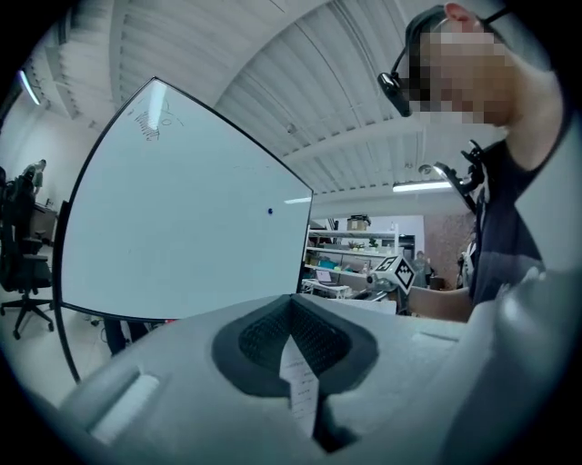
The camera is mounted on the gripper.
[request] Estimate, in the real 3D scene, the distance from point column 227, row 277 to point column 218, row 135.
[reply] 0.68m.
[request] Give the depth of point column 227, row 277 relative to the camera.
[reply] 0.59m.
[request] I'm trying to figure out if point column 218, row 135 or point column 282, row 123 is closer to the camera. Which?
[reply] Point column 218, row 135.
